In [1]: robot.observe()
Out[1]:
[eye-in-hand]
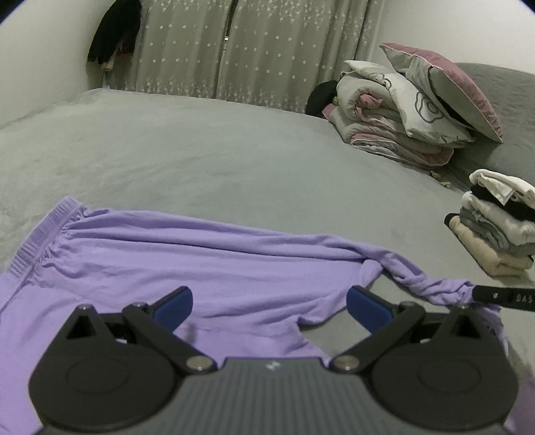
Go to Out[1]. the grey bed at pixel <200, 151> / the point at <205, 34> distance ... 216.4 centimetres
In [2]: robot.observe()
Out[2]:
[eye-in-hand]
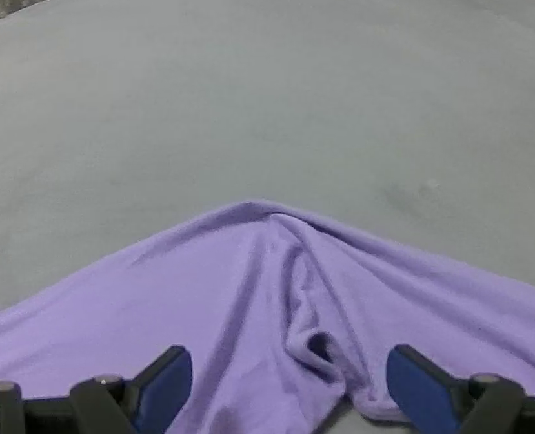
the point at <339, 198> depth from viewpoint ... 27.8 centimetres
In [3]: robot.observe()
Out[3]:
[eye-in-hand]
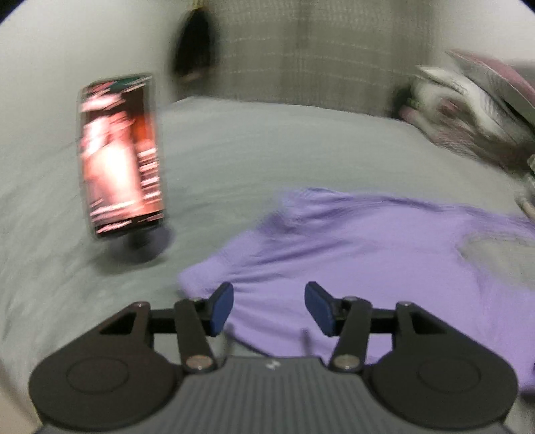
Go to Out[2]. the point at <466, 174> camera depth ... 27.9 centimetres
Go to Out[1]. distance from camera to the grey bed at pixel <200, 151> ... 46.9 centimetres
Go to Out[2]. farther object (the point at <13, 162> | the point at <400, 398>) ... the point at <13, 162>
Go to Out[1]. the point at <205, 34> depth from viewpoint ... 174.8 centimetres
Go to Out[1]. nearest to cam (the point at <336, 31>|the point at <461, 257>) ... the point at <461, 257>
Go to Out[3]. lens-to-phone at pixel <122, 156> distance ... 20.8 centimetres
